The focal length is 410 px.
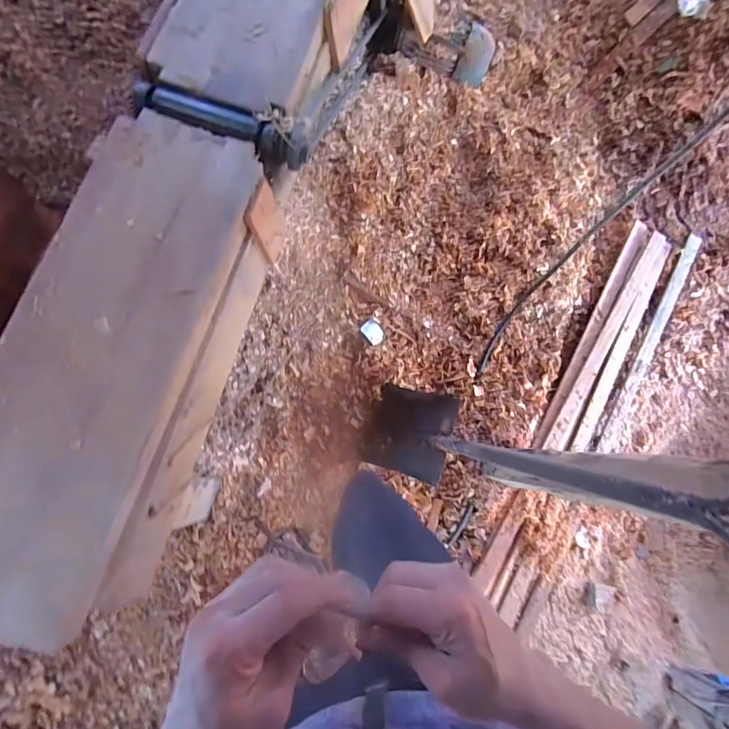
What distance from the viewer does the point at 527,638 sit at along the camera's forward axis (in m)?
1.157

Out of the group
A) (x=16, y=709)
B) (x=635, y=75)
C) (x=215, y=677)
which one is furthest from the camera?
(x=635, y=75)

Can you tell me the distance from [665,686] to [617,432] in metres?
0.711

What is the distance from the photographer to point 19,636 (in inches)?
23.63

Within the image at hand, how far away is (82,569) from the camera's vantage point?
623mm

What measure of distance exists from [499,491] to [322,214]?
984 mm

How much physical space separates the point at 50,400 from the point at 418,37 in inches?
57.63

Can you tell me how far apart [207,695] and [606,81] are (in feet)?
6.368

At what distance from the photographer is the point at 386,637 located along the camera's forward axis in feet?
0.895

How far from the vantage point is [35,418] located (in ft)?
2.075

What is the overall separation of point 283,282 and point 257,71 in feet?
1.573

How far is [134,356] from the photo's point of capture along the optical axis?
68.2cm

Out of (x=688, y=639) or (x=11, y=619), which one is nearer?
(x=11, y=619)

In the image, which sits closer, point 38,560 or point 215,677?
point 215,677

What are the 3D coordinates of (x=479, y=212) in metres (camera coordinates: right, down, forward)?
(0.377, -0.500, 1.330)

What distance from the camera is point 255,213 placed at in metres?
0.777

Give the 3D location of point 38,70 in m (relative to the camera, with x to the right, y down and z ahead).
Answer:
(-1.019, -0.922, 1.270)

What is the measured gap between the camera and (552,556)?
1176 millimetres

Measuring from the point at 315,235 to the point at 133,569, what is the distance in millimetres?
940

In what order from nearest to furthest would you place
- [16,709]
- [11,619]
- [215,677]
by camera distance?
[215,677] → [11,619] → [16,709]

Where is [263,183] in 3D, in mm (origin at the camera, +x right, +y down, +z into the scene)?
(-194, -348, 780)

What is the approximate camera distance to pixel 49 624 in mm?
611

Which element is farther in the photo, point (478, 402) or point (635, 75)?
point (635, 75)
